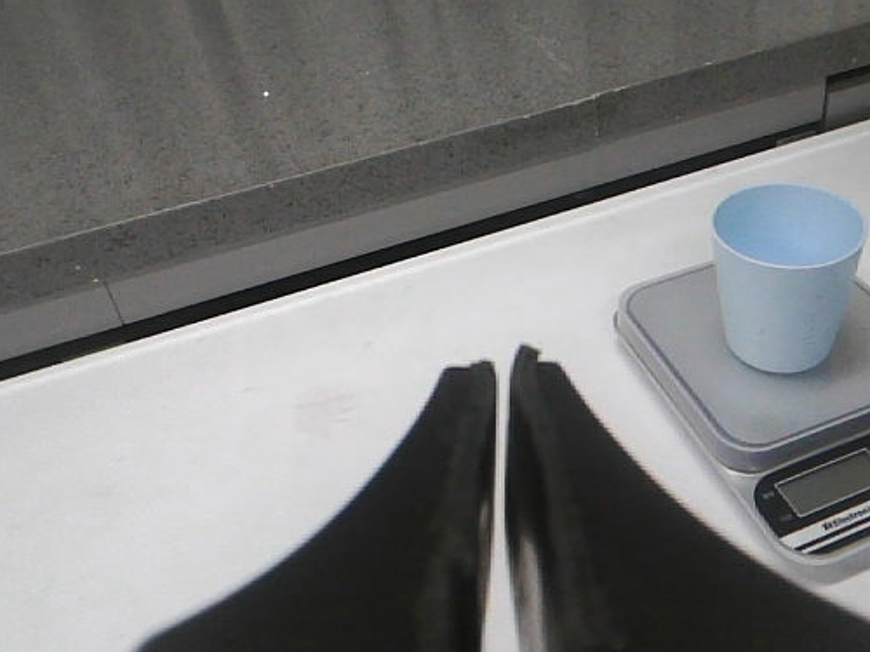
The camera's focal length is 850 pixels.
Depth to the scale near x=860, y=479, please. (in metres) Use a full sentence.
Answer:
The scale near x=860, y=479 is at a depth of 0.422 m.
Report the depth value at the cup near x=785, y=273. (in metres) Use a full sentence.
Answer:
The distance from the camera to the cup near x=785, y=273 is 0.411 m.
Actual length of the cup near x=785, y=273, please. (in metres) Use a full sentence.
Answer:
The true length of the cup near x=785, y=273, not its pixel size, is 0.101 m.
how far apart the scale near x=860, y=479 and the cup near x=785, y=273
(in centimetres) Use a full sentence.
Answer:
The distance of the scale near x=860, y=479 from the cup near x=785, y=273 is about 10.9 cm.
